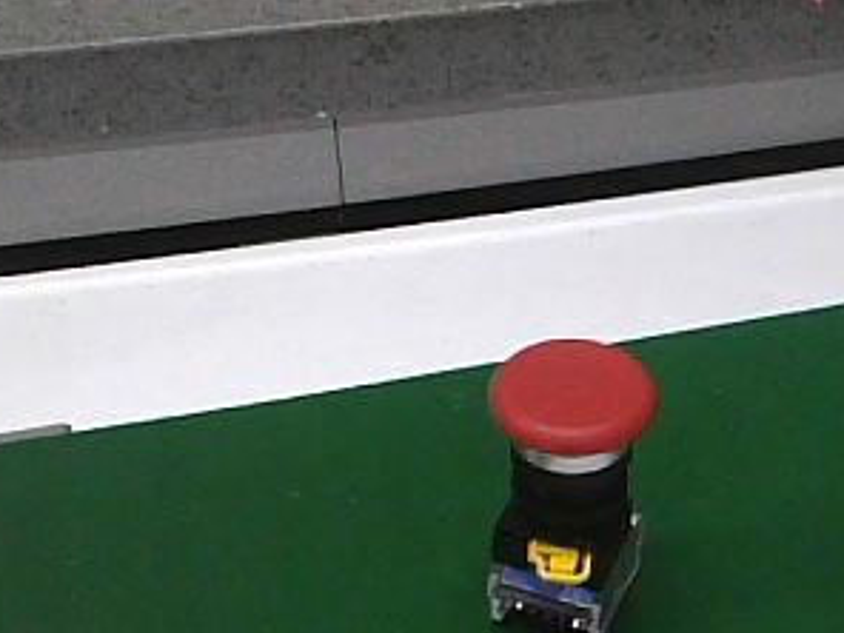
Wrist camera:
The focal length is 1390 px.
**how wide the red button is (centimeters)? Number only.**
3.7

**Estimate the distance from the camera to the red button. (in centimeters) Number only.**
31.0

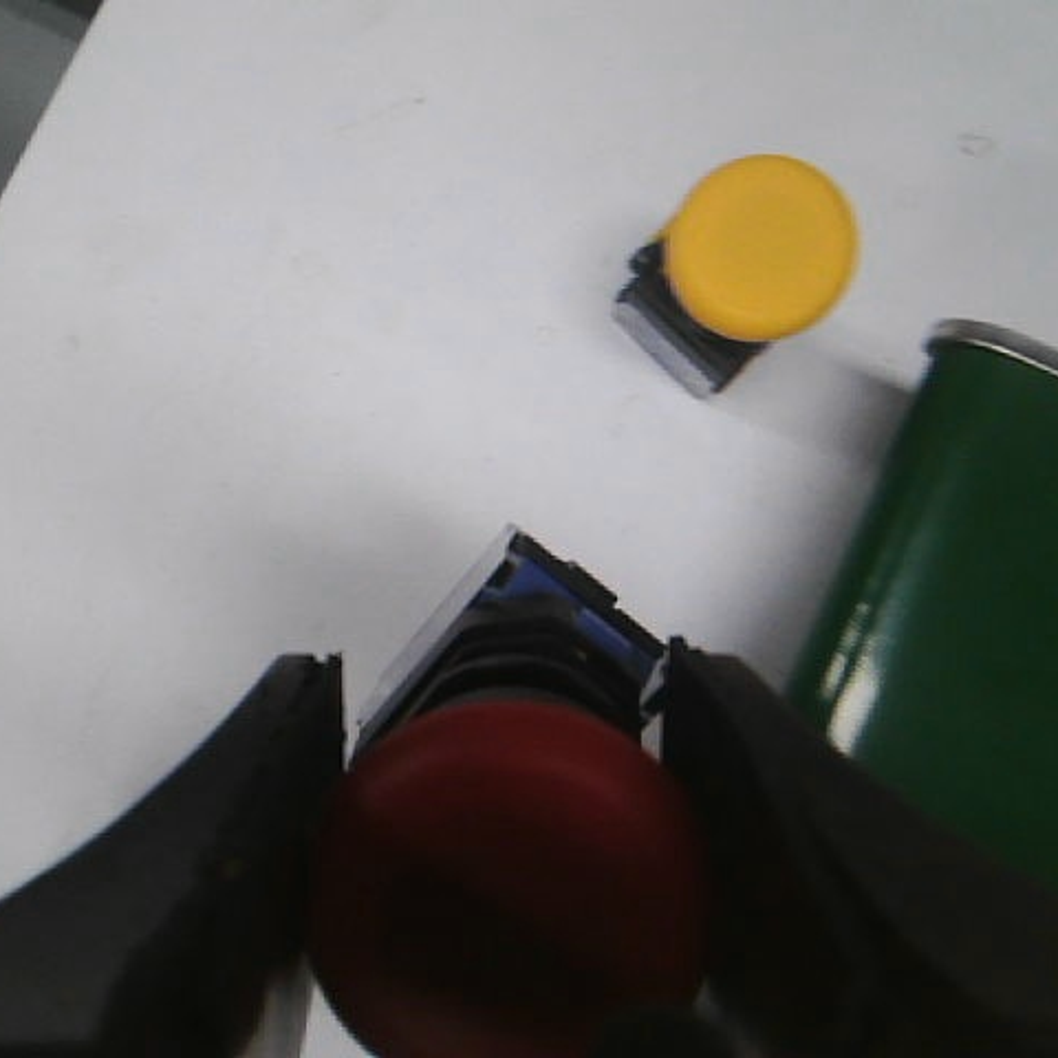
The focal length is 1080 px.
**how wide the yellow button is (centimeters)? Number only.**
3.9

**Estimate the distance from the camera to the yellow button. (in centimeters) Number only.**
22.0

